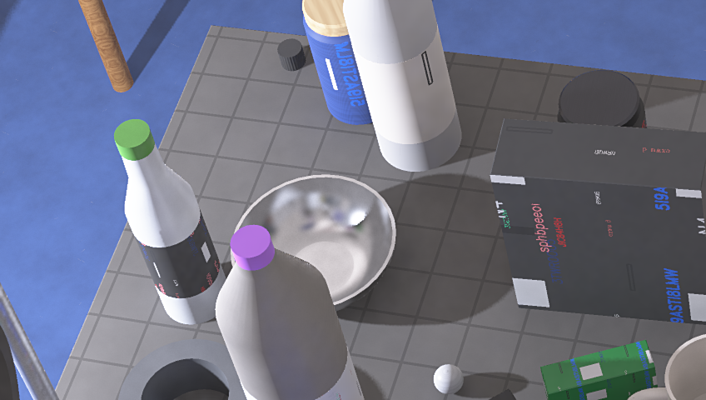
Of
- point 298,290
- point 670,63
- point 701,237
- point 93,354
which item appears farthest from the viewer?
point 670,63

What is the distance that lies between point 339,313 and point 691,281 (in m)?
0.32

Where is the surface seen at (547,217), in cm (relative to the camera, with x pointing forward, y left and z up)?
(192.9, -15.7, -1.4)

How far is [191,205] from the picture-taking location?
199.9cm

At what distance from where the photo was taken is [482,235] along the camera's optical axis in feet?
6.89

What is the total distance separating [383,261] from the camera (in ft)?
6.81

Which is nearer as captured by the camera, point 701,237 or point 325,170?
point 701,237

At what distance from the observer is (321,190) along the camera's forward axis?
83.63 inches

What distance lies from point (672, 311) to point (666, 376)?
127mm

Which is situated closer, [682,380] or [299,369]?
[299,369]

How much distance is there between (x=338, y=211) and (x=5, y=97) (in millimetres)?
1110

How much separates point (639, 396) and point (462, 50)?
1208mm

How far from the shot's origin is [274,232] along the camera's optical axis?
212.4cm

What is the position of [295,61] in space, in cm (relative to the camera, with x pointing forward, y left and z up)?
(224.9, 5.4, 13.1)

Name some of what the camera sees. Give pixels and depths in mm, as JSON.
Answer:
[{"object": "cap", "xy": [291, 54], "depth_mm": 2245}, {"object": "ball", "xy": [448, 379], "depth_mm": 1988}]

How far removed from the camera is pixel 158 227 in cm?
198.9

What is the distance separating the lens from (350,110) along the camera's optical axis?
218.1cm

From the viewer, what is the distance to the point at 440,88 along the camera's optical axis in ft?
6.86
